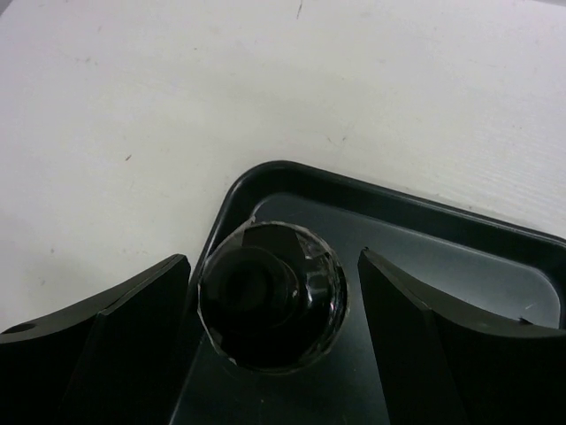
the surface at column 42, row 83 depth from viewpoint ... 315 mm.
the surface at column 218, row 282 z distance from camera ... 101 mm.
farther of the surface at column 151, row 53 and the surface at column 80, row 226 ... The surface at column 151, row 53.
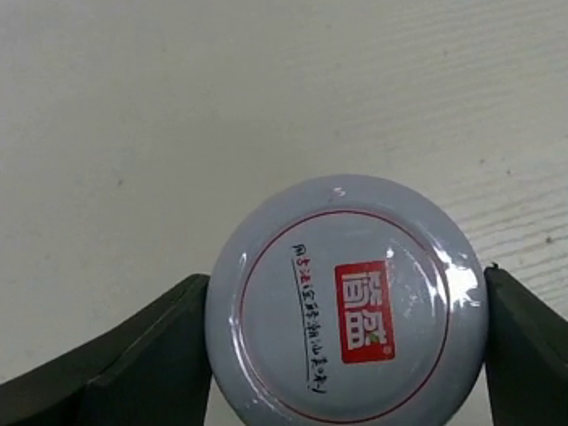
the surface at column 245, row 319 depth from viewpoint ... 125 mm.
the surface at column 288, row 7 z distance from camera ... 260 mm.
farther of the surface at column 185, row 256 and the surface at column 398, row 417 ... The surface at column 185, row 256.
